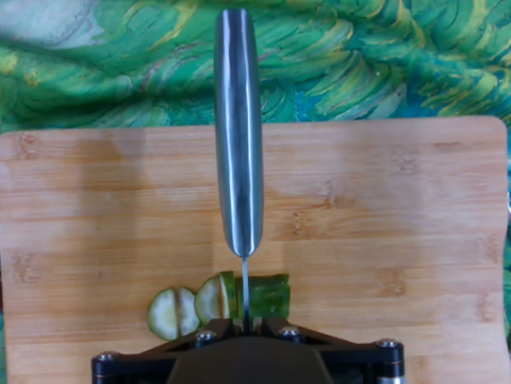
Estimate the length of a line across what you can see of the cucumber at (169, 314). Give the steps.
Physical size ≈ 3.0 cm
Endpoints: (147, 318), (193, 310)
Apparent size = √((193 − 147)² + (318 − 310)²) = 47 px
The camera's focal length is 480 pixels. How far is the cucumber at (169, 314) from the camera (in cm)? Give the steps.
Depth = focal length × physical size / apparent size = 480 × 3.0 / 47 = 30.6 cm
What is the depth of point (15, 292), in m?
0.315
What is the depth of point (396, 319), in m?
0.319
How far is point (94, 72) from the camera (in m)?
0.305
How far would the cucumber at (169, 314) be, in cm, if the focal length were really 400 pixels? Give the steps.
Depth = focal length × physical size / apparent size = 400 × 3.0 / 47 = 25.5 cm
